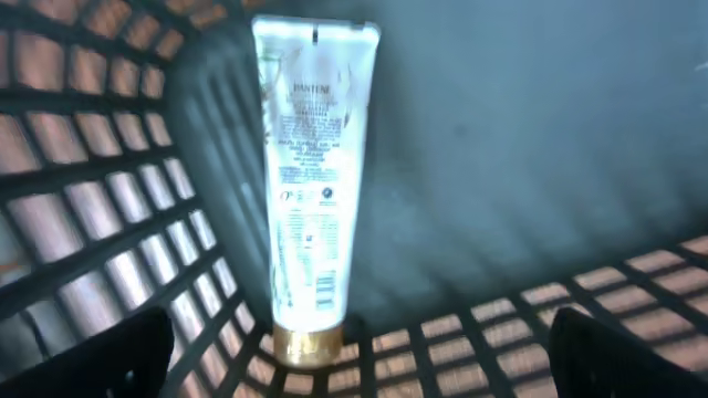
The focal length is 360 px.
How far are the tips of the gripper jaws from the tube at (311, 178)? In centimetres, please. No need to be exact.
13
